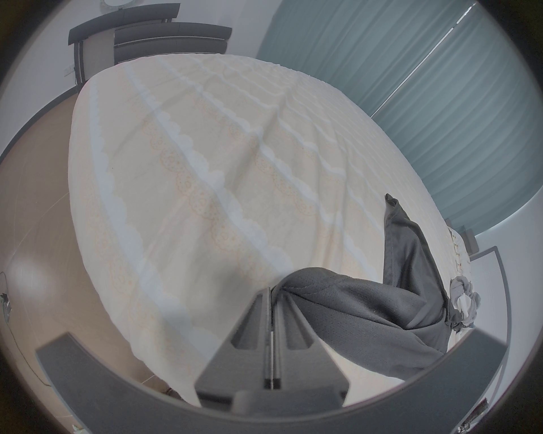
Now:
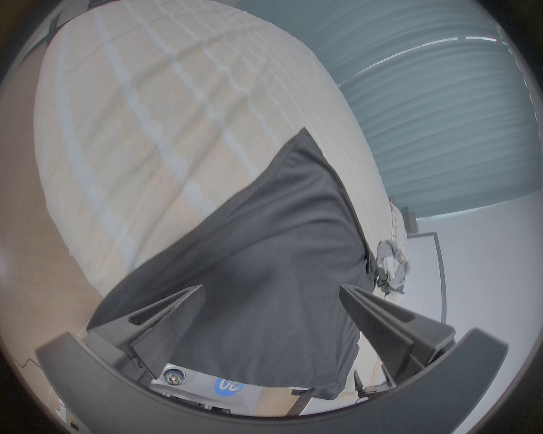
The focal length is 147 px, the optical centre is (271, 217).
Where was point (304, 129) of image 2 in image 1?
[389, 196]
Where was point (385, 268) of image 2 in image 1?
[459, 308]
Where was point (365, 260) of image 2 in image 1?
[444, 310]
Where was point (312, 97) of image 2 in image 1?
[372, 147]
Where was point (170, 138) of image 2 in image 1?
[303, 268]
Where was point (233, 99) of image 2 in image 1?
[335, 187]
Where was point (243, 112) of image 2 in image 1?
[348, 202]
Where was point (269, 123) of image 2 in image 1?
[367, 205]
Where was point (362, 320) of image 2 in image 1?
on the gripper
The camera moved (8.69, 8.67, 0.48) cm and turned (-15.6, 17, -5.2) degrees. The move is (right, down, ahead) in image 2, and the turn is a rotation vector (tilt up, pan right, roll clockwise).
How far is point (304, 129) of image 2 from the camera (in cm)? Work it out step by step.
In image 1: (389, 196)
Lens distortion: too large to triangulate
Depth ≈ 26.5 cm
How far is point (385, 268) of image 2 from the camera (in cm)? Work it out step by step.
In image 1: (459, 308)
Lens distortion: too large to triangulate
Depth ≈ 49.4 cm
